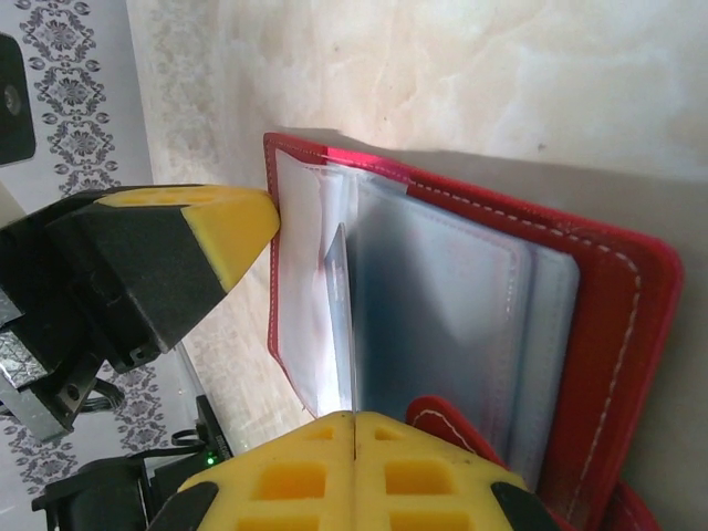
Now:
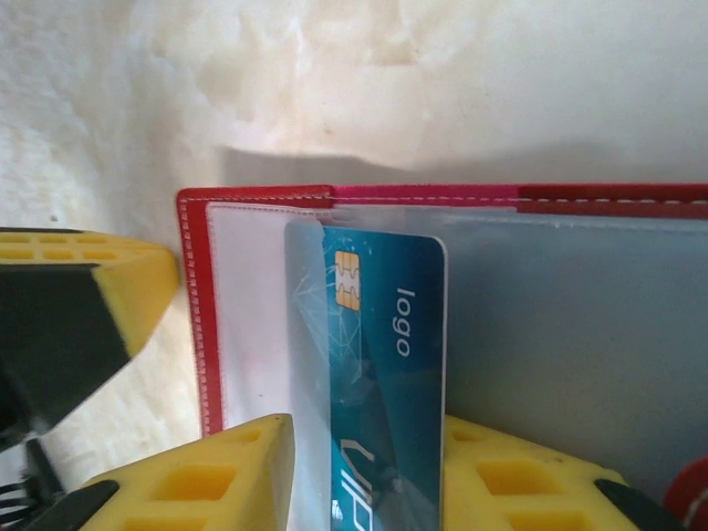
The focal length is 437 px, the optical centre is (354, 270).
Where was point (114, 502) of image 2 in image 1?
on the gripper
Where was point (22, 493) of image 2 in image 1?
[196, 437]
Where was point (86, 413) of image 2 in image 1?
[227, 362]
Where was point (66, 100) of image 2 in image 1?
[192, 101]
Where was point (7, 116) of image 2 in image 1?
[165, 132]
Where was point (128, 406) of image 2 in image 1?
[249, 347]
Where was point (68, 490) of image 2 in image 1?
[224, 434]
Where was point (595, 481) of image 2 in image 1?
on the gripper
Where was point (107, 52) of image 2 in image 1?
[209, 51]
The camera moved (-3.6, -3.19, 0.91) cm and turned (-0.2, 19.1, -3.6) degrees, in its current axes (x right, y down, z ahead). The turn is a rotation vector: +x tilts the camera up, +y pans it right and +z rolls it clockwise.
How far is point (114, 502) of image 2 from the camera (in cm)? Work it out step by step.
Match in image 1: it moves with the camera, so can't triangulate
Depth: about 5.9 cm
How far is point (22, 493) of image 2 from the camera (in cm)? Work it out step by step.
Match in image 1: (196, 437)
Lens distortion: small
Corrected for the turn = (196, 437) rotated by (0.2, -19.1, 3.6) degrees = (-13, 453)
Parallax in y = 453 - 493 = -40 px
Pixels from centre = 453 - 270 = 183 px
Depth = (focal length * move down - pixels from centre * move ahead) / parallax = (437 * (-3.19) - 183 * 0.91) / (-40) = (-1394.03 - 166.53) / (-40) = -1560.56 / (-40) = 39.0 cm
